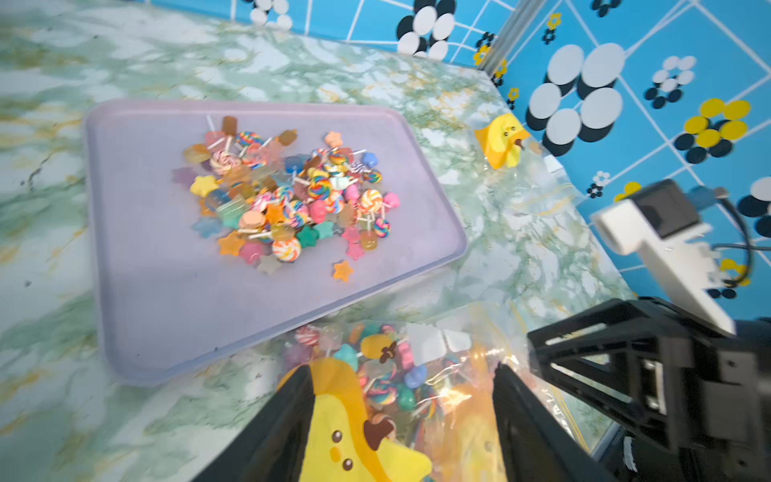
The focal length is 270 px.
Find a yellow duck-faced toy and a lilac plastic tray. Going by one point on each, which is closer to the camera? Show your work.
Yellow duck-faced toy: at (502, 137), depth ~ 50.2 cm
Lilac plastic tray: at (188, 305), depth ~ 23.5 cm
Depths: 23.5 < 50.2
Closer to the camera: lilac plastic tray
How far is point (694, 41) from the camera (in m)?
0.466
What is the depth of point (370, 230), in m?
0.341
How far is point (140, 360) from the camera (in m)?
0.207
